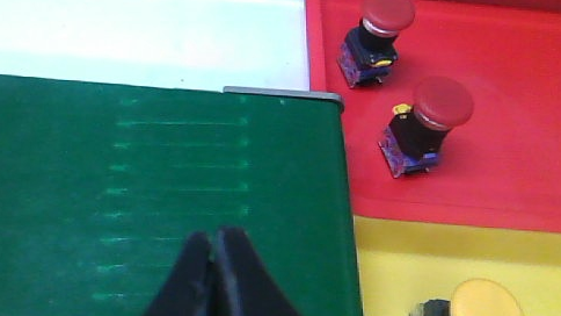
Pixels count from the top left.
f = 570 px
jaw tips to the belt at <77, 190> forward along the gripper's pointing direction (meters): 0.19
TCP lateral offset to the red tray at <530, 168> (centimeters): 23 to the right
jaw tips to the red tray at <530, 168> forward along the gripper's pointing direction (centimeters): 30
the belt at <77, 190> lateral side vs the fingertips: left
